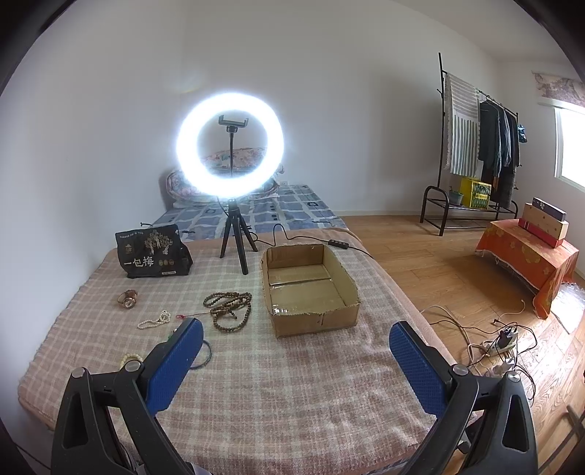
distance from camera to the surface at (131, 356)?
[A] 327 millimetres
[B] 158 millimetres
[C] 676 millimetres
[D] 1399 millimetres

[A] 327 millimetres

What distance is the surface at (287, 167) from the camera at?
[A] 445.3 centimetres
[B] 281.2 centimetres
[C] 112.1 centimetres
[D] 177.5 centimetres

[D] 177.5 centimetres

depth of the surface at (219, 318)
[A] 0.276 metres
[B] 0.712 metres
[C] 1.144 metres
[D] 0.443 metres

[D] 0.443 metres

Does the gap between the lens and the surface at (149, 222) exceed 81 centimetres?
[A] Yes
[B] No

[A] Yes

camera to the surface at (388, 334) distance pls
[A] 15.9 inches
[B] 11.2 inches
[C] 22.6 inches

[A] 15.9 inches

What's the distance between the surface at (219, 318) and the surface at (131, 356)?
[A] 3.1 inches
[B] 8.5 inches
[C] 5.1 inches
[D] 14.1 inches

[B] 8.5 inches

